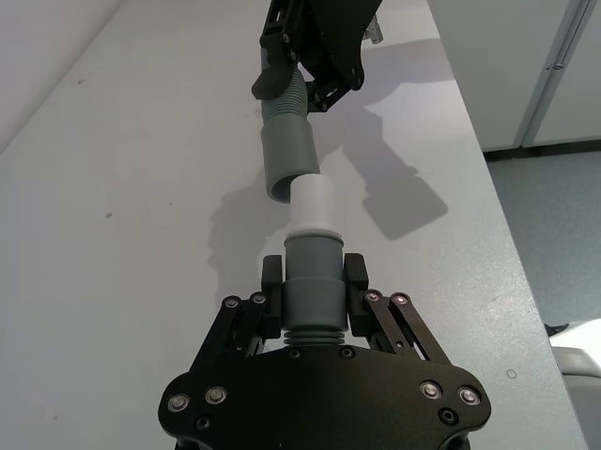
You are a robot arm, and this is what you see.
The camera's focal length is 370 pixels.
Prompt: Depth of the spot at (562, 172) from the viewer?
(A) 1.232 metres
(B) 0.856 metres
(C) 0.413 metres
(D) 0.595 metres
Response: (A) 1.232 metres

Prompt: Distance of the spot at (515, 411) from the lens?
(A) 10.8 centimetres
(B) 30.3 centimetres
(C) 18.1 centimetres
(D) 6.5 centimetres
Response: (C) 18.1 centimetres

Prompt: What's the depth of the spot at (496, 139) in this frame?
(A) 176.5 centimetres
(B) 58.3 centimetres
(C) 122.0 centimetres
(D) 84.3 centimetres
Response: (C) 122.0 centimetres

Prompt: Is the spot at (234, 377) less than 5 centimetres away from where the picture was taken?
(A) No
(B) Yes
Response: (A) No

